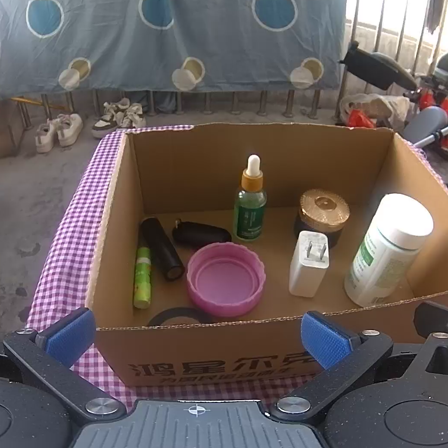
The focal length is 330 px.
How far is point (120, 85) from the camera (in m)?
1.441
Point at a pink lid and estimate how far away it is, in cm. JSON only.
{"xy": [225, 279], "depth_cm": 31.7}
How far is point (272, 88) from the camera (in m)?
1.466
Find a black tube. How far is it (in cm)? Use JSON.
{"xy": [161, 249], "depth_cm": 33.2}
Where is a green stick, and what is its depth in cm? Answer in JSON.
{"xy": [142, 278], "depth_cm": 31.4}
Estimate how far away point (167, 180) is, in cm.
35.0
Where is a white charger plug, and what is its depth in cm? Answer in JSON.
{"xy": [308, 269], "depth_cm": 27.9}
